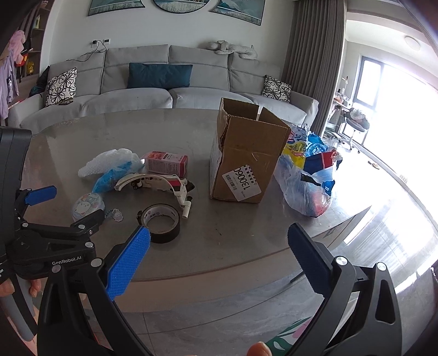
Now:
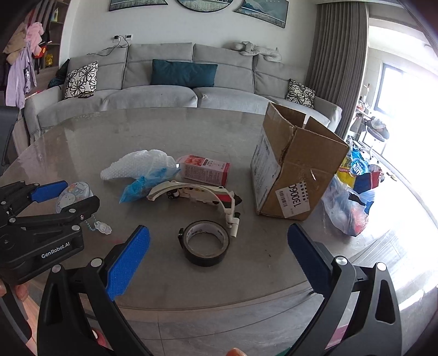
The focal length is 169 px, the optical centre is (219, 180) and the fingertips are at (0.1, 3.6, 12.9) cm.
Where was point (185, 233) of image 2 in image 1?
[143, 215]
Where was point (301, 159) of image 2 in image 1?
[240, 144]
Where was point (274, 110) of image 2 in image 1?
[221, 103]
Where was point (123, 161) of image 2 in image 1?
[96, 160]
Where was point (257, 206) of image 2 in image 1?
[210, 191]
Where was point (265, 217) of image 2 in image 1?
[218, 201]
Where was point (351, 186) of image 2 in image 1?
[301, 167]
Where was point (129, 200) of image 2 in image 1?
[100, 190]
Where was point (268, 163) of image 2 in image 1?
[216, 151]
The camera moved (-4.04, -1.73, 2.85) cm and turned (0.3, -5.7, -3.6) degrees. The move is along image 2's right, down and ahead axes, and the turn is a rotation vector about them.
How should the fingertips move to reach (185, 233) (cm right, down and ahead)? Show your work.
In image 1: (143, 215)
Lens distortion: too large to triangulate
Depth ≈ 16.5 cm
Right of the camera ≈ -3.5 cm
Down from the camera ≈ 5.5 cm
Offset = (right, down, depth) − fingertips = (-3.5, 5.5, 16.5) − (0.1, 3.6, 12.9) = (-3.6, 1.9, 3.6) cm
If I closed now, would that point be between the fingertips? no
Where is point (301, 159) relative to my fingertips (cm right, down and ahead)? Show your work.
In image 1: (240, 144)
Lens distortion: too large to triangulate
Depth ≈ 16.2 cm
Right of the camera ≈ 8.7 cm
Down from the camera ≈ -2.1 cm
Offset = (right, down, depth) − fingertips = (8.7, -2.1, 16.2) − (0.1, 3.6, 12.9) = (8.6, -5.7, 3.3) cm
If I closed now, would that point be between the fingertips? no
